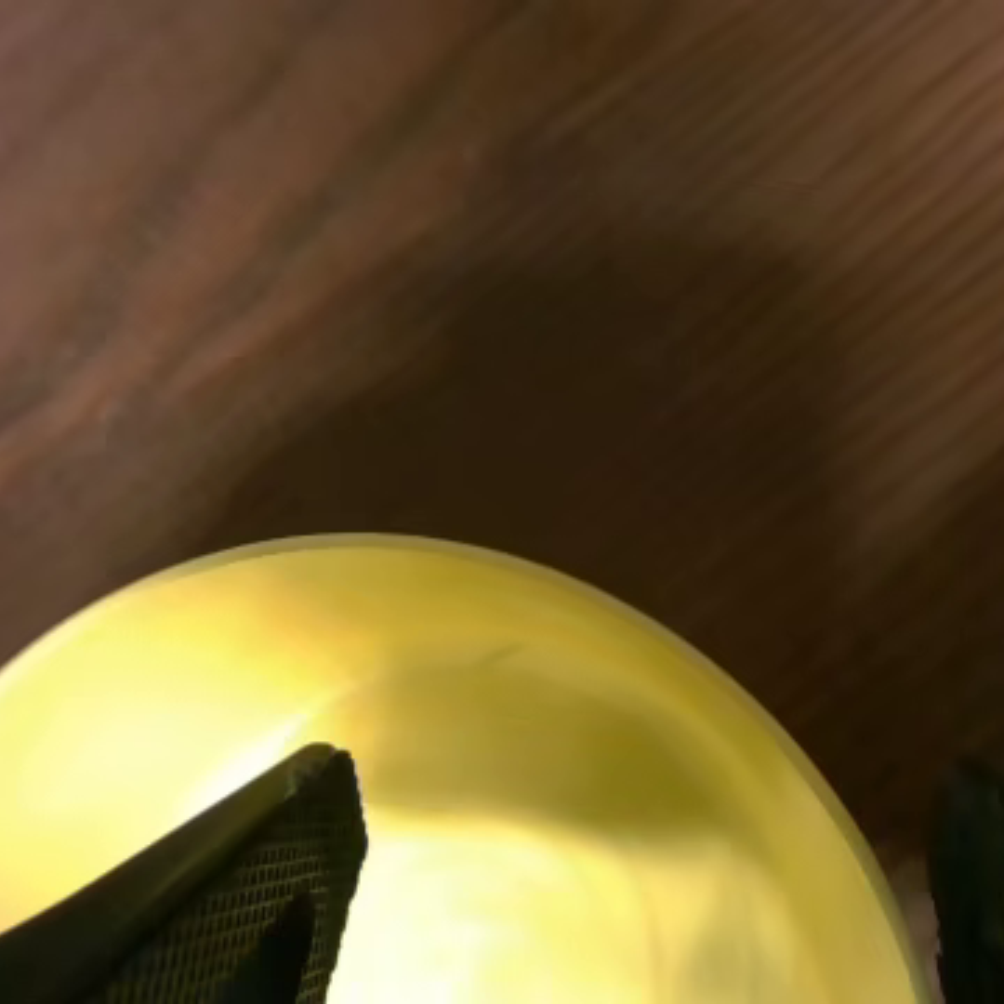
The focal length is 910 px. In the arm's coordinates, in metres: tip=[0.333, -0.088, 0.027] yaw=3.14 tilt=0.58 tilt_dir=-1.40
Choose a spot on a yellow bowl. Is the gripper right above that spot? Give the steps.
Yellow bowl: at (620, 860)
Where the gripper would land: (660, 776)
Gap right in the image ≈ -0.006 m
Gap up in the image ≈ -0.012 m
Image right, in the arm's axes = (cos(yaw), sin(yaw)) = (cos(3.14), sin(3.14)) = (-1.000, 0.002)
Image up, in the arm's axes = (-sin(yaw), cos(yaw)) = (-0.002, -1.000)
Move = gap right × image right + gap up × image up = -0.006 × (-1.000, 0.002) + (-0.012) × (-0.002, -1.000) = (0.006, 0.012) m
New position = tip + move = (0.333, -0.088) + (0.006, 0.012) = (0.339, -0.076) m
Length of the move = √(0.006² + 0.012²) = 0.013 m
Lined up (within 0.02 m)? 0.013 < 0.02, so yes
